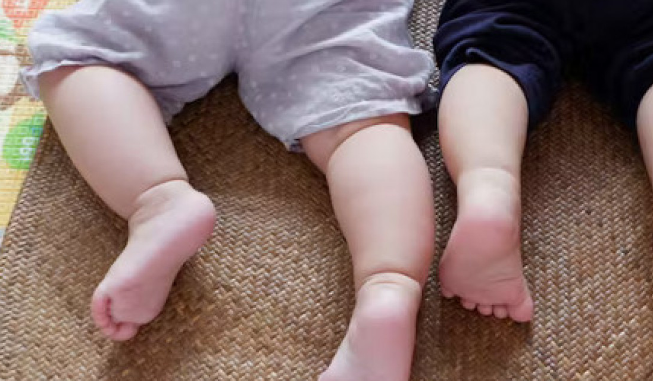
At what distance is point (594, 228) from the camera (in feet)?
3.32

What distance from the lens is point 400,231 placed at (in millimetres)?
911

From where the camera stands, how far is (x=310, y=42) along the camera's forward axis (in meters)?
1.01

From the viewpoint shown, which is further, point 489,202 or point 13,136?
point 13,136

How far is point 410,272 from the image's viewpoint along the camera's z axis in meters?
0.90

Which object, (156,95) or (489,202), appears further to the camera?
(156,95)

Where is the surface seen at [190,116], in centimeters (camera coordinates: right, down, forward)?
(-16, -8, 111)

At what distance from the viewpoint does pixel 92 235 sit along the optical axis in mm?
1030

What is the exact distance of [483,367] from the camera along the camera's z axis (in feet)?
3.05

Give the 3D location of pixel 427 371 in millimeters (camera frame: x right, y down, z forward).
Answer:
(97, 176, 928)

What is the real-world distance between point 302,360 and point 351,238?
0.13 m

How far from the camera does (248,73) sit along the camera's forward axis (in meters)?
1.05

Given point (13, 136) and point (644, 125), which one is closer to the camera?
point (644, 125)

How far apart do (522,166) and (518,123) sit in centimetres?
10

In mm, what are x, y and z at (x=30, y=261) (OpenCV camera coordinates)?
(-307, 74, 1017)

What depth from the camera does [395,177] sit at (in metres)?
0.94

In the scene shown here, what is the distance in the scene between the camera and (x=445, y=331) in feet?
3.13

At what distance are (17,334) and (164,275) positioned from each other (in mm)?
167

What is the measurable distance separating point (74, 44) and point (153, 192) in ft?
0.60

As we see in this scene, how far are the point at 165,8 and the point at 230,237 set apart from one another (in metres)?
0.25

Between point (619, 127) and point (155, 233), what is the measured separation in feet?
1.75
